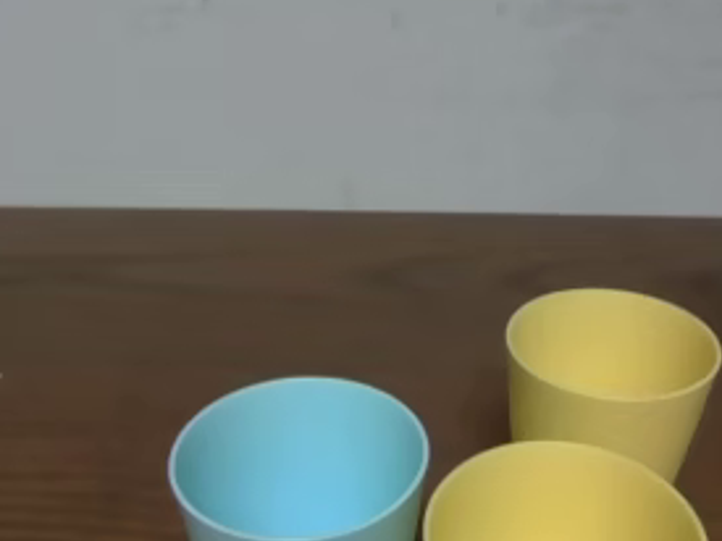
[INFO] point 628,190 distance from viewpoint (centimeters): 59.2
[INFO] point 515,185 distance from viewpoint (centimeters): 59.7
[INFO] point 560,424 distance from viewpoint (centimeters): 28.7
